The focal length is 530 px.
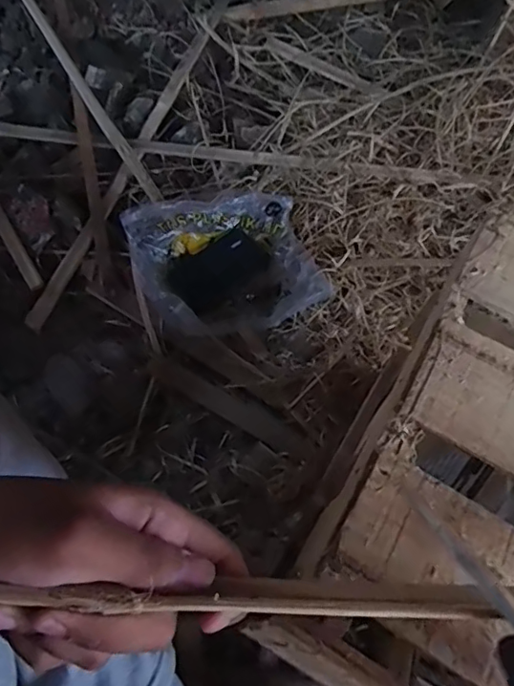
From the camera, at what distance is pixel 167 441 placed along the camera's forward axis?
73.9cm

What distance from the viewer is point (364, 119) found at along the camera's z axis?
0.93 meters

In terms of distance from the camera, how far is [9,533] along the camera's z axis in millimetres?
221

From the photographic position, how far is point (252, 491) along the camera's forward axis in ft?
2.25

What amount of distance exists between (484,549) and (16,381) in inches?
24.80

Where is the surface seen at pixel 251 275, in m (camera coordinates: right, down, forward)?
(-0.008, -0.105, 0.834)

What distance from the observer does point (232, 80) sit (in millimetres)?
1044

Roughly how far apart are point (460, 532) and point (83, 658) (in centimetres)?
21.7

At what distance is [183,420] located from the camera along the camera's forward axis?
75.2cm

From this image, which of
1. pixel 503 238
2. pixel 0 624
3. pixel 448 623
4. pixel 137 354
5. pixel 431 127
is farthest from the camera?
pixel 431 127

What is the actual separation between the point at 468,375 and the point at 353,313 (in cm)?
42.5

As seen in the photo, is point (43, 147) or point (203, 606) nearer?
point (203, 606)

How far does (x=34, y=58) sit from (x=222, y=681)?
3.595ft

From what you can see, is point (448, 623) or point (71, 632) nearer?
point (71, 632)

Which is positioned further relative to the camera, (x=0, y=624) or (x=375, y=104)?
(x=375, y=104)

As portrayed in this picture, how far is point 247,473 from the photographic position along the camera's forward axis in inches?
27.31

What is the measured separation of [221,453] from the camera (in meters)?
0.72

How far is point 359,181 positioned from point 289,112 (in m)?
0.18

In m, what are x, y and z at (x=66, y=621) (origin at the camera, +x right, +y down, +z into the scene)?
(-0.076, 0.110, 0.212)

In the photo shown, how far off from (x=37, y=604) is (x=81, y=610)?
1.7 cm

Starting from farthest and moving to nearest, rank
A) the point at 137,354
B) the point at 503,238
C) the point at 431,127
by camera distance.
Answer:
the point at 431,127, the point at 137,354, the point at 503,238

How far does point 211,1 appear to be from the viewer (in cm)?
109.4

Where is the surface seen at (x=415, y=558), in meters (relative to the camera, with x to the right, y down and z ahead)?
(0.091, 0.124, 0.308)
